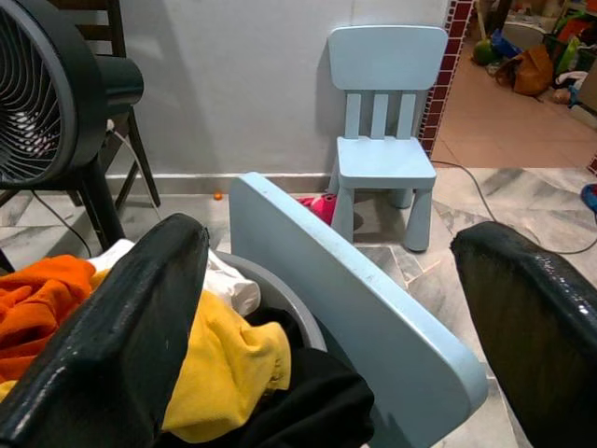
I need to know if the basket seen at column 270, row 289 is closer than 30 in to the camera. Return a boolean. true
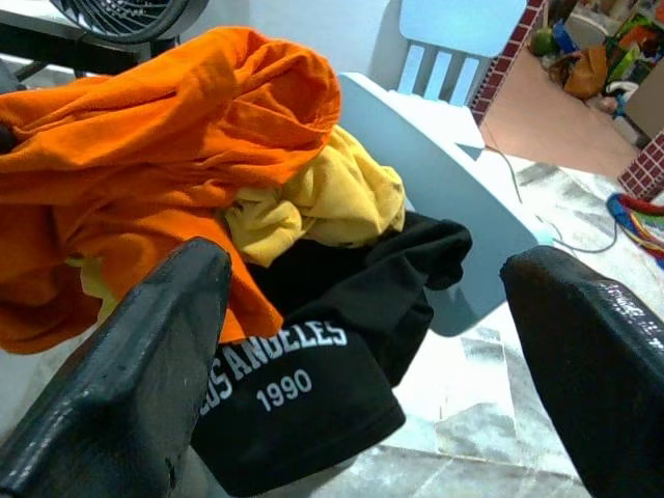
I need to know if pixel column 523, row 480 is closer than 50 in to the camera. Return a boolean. true
